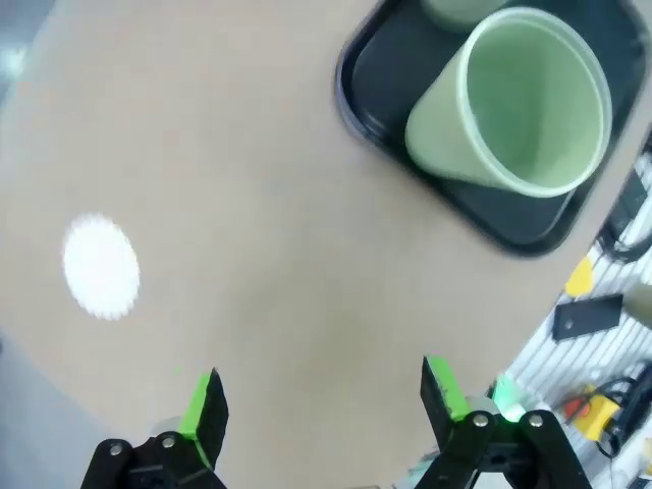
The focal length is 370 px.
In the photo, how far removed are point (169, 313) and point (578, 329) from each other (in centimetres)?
56.8

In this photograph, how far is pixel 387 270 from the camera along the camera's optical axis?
0.321 meters

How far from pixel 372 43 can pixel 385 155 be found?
9.8 centimetres

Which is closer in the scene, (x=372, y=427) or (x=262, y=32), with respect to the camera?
(x=262, y=32)

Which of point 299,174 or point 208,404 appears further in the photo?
point 299,174

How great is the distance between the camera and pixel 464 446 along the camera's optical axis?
0.085 metres

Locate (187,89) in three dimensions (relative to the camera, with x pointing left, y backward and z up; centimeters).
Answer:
(11.8, -28.8, 13.9)

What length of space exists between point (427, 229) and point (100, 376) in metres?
0.373

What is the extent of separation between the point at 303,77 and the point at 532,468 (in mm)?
301

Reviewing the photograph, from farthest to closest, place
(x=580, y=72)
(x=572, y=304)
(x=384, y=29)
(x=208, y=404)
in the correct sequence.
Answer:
(x=572, y=304) → (x=384, y=29) → (x=580, y=72) → (x=208, y=404)

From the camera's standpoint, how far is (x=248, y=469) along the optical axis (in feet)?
1.185

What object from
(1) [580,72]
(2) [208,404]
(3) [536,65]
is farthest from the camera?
(3) [536,65]

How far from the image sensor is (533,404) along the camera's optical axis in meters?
0.490

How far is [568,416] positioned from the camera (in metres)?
0.469

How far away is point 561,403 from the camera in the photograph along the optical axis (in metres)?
0.498

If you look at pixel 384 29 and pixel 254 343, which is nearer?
pixel 384 29

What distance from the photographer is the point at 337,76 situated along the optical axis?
0.273 meters

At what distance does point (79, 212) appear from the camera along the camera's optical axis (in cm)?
30.9

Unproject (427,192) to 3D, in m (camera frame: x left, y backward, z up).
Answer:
(-0.089, -0.308, 0.049)

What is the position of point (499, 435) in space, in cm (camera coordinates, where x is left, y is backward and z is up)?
(-5.2, -9.2, -5.5)

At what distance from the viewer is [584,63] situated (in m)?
0.137

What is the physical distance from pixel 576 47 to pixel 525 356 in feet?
1.602

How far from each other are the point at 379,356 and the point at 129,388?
0.876 ft
